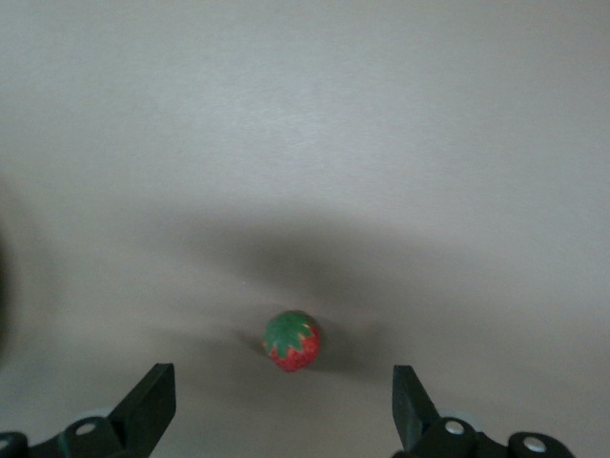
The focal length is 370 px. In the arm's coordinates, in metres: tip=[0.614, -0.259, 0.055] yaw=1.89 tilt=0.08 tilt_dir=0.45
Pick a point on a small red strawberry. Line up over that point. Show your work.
Small red strawberry: pixel (291, 343)
Where the gripper would land: (288, 332)
Gap right in the image ≈ 0.001 m
Gap up in the image ≈ -0.006 m
Image right, in the arm's axes = (cos(yaw), sin(yaw)) = (cos(1.89), sin(1.89)) = (-0.314, 0.949)
Image up, in the arm's axes = (-sin(yaw), cos(yaw)) = (-0.949, -0.314)
Move = gap right × image right + gap up × image up = 0.001 × (-0.314, 0.949) + (-0.006) × (-0.949, -0.314) = (0.005, 0.003) m
Target = tip + move = (0.614, -0.259) + (0.005, 0.003) = (0.619, -0.256) m
Distance to move = √(0.005² + 0.003²) = 0.006 m
Already lined up (within 0.02 m)? 0.006 < 0.02, so yes
